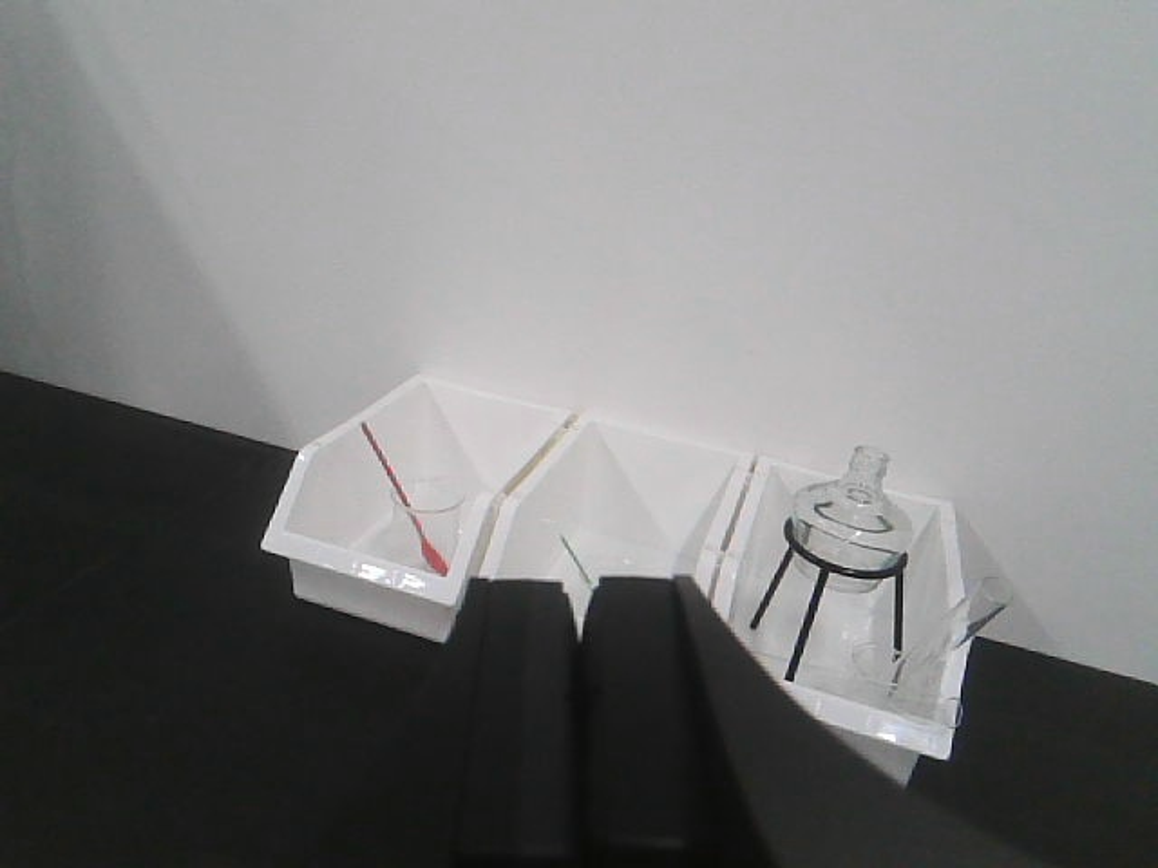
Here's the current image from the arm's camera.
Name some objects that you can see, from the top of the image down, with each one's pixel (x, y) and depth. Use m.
white plastic bin: [612, 498], 0.781 m
white plastic bin: [335, 519], 0.683 m
clear glass bottle: [849, 521], 0.581 m
clear glass tube: [912, 679], 0.585 m
white plastic bin: [892, 740], 0.528 m

